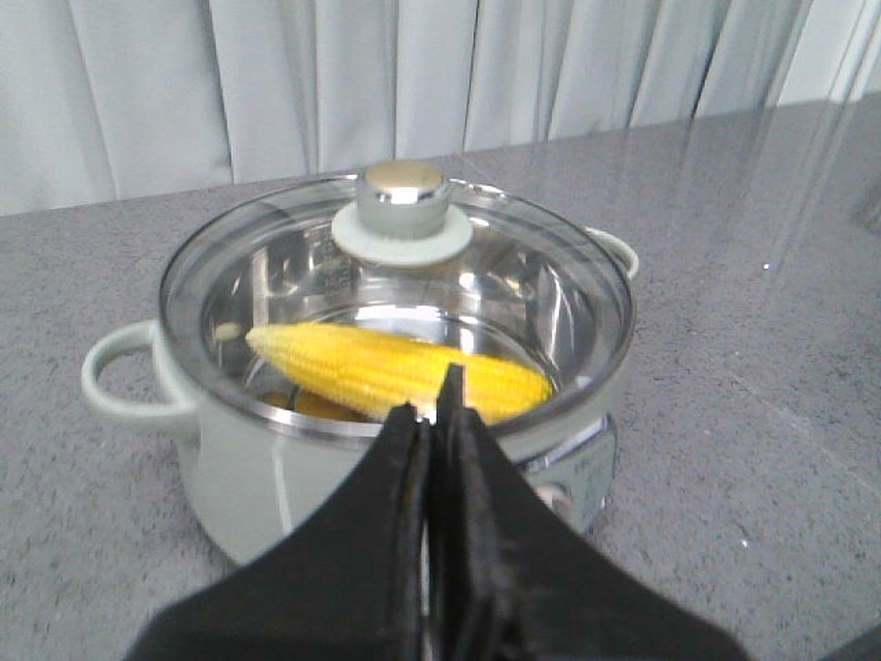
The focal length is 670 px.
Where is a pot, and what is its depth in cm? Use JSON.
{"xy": [402, 248], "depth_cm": 31.9}
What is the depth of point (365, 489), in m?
0.09
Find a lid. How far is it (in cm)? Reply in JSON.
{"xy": [505, 303], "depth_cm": 44.2}
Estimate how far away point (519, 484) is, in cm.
9.2
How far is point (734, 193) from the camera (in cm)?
79.7
